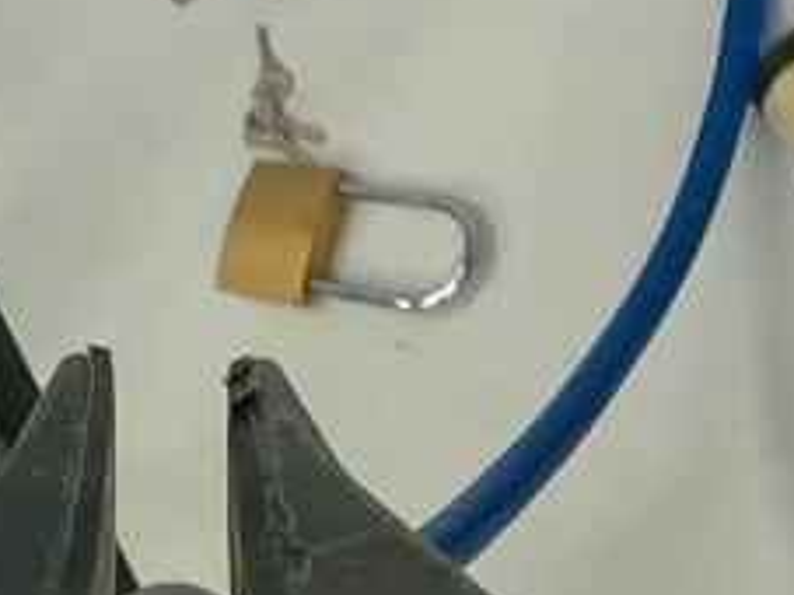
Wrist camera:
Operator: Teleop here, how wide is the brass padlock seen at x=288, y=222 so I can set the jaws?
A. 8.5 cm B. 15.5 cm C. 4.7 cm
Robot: C. 4.7 cm
